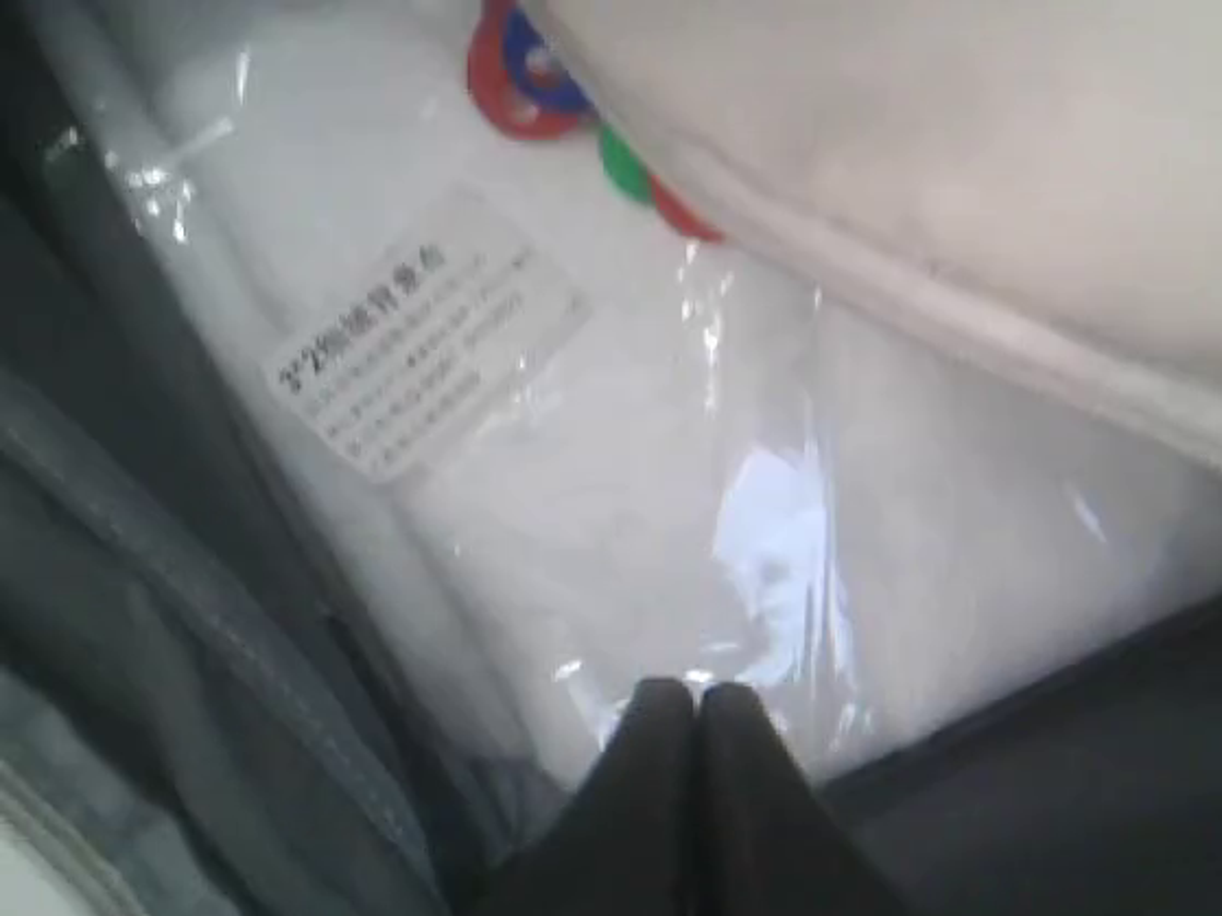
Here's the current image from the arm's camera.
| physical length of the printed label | 5.1 cm. |
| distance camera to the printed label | 19.2 cm. |
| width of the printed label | 3.3 cm. |
